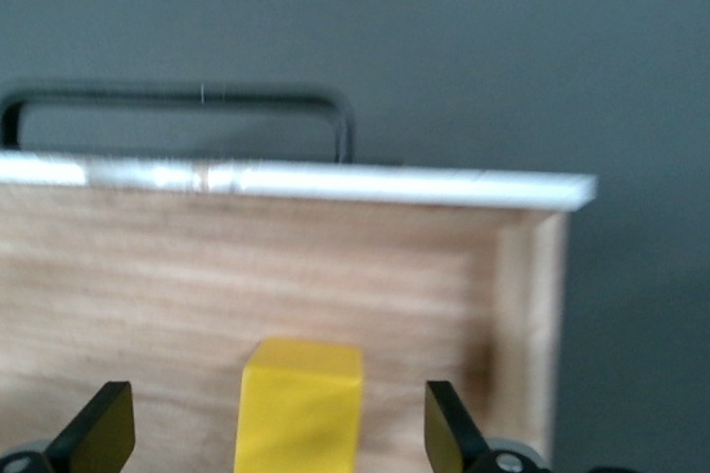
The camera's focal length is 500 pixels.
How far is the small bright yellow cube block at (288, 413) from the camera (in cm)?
18.8
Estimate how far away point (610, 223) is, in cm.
33.9
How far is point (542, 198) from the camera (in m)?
0.17
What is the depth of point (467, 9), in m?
0.33
